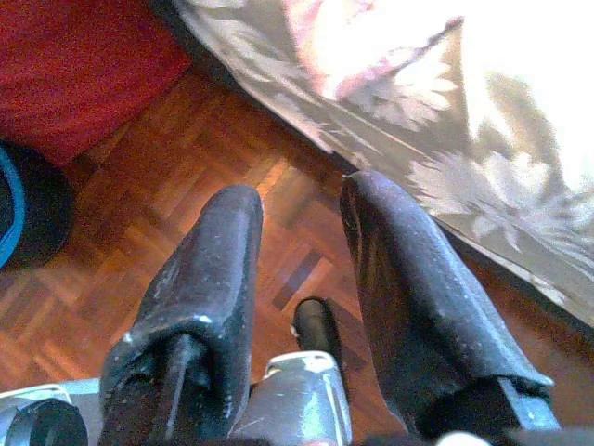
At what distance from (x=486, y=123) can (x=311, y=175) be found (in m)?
0.436

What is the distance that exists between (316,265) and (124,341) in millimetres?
628

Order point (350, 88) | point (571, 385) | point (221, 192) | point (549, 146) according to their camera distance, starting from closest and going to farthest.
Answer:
point (221, 192), point (549, 146), point (350, 88), point (571, 385)

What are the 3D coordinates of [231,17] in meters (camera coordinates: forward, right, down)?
(0.336, -0.057, -0.184)

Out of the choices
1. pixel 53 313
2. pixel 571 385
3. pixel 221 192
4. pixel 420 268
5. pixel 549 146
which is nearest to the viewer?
pixel 420 268

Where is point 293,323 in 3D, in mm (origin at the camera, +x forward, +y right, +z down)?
(672, 0, 191)

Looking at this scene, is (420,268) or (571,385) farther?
(571,385)

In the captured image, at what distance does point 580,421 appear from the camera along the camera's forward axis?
0.600m

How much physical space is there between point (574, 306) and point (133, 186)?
0.757 metres

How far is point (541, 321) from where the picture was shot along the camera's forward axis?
2.040 feet

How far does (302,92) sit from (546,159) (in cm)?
23.1

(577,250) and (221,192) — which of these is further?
(577,250)

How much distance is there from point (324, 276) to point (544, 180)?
44.7cm

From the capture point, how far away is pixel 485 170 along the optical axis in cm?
30.5

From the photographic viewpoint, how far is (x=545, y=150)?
0.841 ft

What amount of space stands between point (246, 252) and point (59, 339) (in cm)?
83.9

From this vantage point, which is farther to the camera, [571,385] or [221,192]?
[571,385]

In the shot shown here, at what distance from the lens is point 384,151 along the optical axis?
1.283 ft

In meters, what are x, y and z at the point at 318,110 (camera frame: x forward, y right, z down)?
(0.400, 0.027, -0.118)

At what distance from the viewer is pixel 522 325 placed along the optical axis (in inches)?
24.62

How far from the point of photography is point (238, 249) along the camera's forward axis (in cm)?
6.5

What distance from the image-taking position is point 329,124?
0.421 m

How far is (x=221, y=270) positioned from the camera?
0.061 metres
